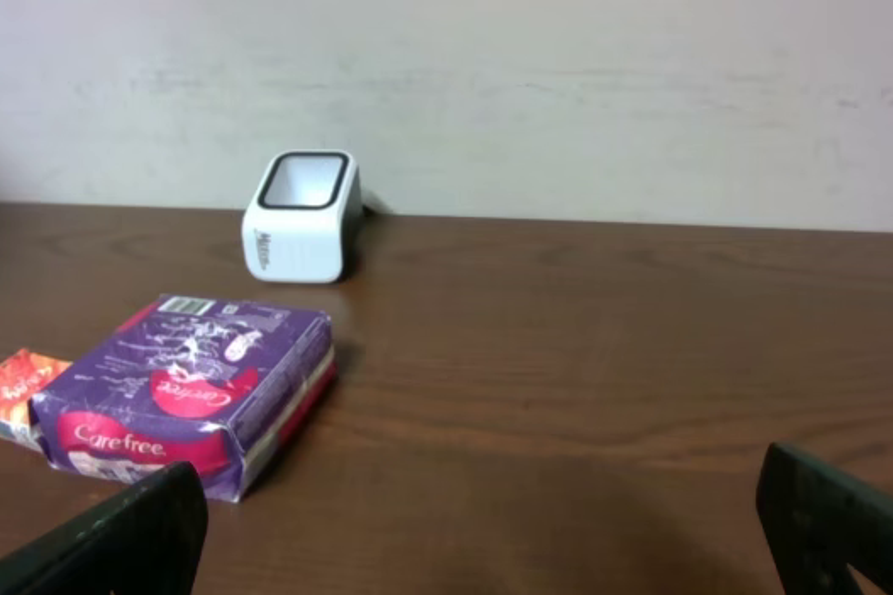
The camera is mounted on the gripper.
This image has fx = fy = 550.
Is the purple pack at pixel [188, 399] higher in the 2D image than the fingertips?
Yes.
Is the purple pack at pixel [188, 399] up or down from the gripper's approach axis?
To aim directly at the purple pack at pixel [188, 399], the end effector must shift, in its own frame, down.
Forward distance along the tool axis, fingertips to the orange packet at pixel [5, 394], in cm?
19.1 cm from the fingertips.
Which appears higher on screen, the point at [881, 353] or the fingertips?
In the photo, the point at [881, 353] appears higher than the fingertips.
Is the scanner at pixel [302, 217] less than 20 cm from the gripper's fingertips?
No.
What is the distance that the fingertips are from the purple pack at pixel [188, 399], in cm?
The purple pack at pixel [188, 399] is 22.9 cm away.
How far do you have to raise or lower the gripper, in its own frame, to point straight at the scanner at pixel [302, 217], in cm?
For the arm to point straight at the scanner at pixel [302, 217], its up/down shift in the gripper's own frame is 5.5 cm down.
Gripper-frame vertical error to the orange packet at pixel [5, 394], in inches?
The gripper's vertical error to the orange packet at pixel [5, 394], expressed in its own frame, is 4.2 in down.
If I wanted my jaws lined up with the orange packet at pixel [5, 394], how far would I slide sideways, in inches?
10.6 in left to line up with the orange packet at pixel [5, 394].
